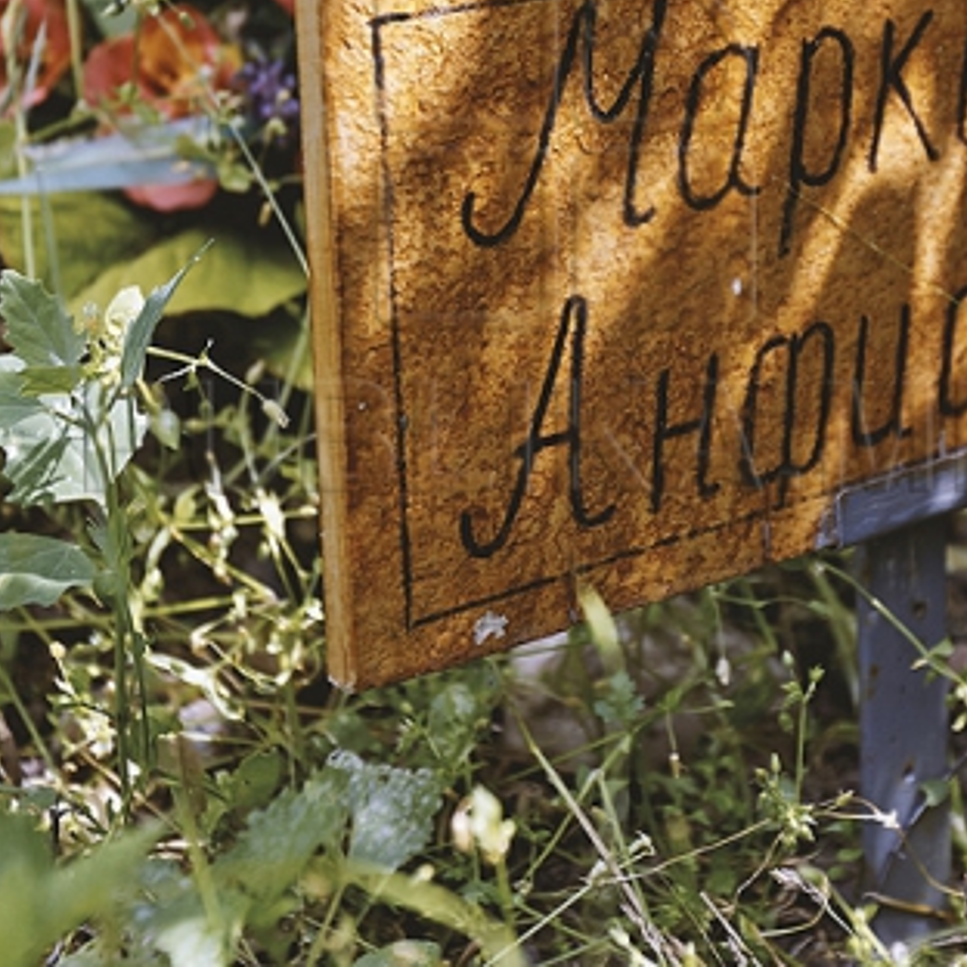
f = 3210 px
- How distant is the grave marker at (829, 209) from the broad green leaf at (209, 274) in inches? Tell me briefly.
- Roughly 9.6 inches in a straight line.
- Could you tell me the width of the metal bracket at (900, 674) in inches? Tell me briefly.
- 1.1 inches wide.
